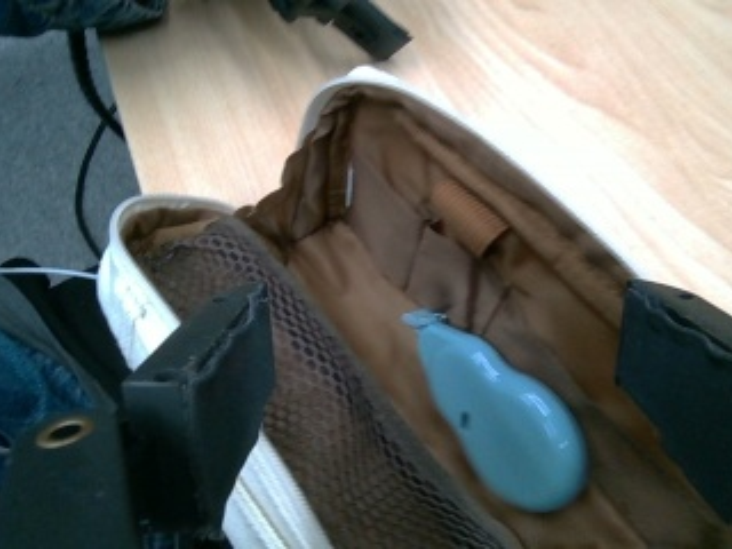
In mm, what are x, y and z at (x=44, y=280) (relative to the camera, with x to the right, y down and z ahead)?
(-209, 4, 338)

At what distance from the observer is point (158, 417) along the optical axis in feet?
0.21

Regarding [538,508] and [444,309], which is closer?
[538,508]

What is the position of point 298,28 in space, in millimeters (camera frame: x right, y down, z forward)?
(-41, -153, 311)

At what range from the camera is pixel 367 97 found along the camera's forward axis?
165 millimetres

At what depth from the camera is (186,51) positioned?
12.28 inches

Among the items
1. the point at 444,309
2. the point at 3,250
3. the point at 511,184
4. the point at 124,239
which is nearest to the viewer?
the point at 511,184

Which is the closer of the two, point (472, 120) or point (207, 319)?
point (207, 319)

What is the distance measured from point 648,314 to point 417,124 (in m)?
0.09

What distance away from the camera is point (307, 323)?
16.7cm

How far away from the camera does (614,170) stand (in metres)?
0.25

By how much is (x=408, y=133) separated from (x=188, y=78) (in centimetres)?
19.9

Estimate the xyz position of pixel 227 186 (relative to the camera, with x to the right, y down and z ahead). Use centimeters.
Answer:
(-7.3, -4.7, 26.9)

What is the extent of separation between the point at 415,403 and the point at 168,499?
0.15 m

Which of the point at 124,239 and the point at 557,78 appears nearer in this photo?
the point at 124,239

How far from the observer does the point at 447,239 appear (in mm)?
172

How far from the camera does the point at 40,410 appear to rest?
25.7 centimetres

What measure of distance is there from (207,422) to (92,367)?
0.883 feet

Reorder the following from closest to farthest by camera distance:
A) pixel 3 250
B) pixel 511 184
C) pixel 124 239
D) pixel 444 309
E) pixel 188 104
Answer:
pixel 511 184 → pixel 124 239 → pixel 444 309 → pixel 188 104 → pixel 3 250

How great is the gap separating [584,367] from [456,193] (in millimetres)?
66

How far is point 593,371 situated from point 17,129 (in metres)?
1.38

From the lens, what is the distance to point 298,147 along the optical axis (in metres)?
0.19

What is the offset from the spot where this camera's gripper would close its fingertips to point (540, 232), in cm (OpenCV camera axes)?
(3.1, -1.8, 2.1)

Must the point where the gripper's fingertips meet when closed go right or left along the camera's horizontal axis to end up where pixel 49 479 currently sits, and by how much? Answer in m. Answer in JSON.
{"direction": "left", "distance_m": 0.051}

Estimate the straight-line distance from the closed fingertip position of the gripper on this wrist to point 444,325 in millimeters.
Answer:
93

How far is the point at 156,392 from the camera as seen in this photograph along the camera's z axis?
6.4 centimetres

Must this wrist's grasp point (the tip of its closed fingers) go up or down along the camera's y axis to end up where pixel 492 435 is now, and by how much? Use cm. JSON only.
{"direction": "down", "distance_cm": 5.2}
